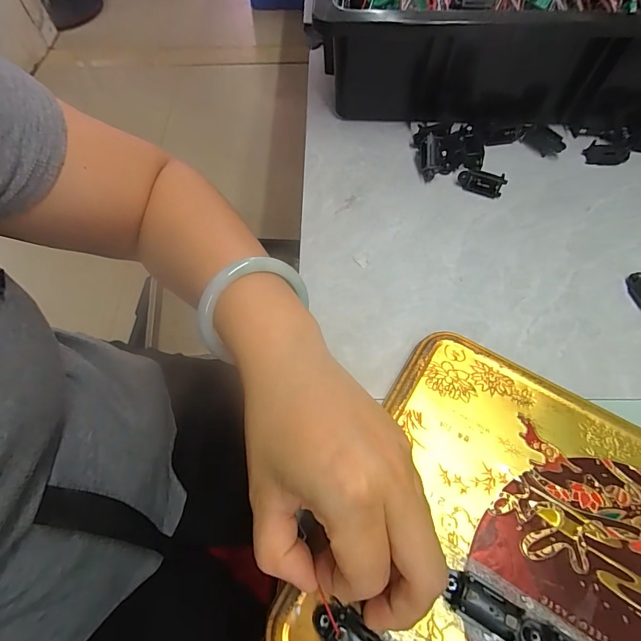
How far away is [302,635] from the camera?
6.90 inches

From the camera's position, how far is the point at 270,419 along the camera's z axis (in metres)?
0.163

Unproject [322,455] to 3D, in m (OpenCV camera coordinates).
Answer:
(0.001, 0.050, 0.144)

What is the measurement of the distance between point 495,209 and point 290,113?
201.6 centimetres

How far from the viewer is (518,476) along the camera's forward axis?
0.660 ft

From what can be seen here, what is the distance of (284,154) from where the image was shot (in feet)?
7.298

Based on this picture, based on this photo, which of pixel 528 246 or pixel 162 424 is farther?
pixel 162 424

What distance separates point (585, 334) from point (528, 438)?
0.093 m

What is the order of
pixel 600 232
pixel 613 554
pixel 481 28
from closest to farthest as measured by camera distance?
pixel 613 554 < pixel 481 28 < pixel 600 232

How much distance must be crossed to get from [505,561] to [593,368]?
0.135 meters

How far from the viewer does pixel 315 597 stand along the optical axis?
7.15 inches

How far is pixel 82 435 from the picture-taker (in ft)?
0.984

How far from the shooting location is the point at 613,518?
191 mm

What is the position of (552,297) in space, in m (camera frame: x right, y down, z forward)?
(0.163, -0.016, 0.265)

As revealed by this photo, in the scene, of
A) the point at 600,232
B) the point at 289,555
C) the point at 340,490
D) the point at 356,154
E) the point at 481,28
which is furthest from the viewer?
the point at 356,154

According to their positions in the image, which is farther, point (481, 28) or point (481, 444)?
point (481, 28)

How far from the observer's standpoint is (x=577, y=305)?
0.858 ft

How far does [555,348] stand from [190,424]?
0.386 m

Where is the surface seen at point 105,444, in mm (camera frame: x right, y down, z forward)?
(-170, 98, 310)

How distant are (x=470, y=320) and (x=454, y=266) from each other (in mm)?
44

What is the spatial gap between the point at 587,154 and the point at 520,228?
4.24 inches

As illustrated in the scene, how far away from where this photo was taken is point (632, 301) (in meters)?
0.261
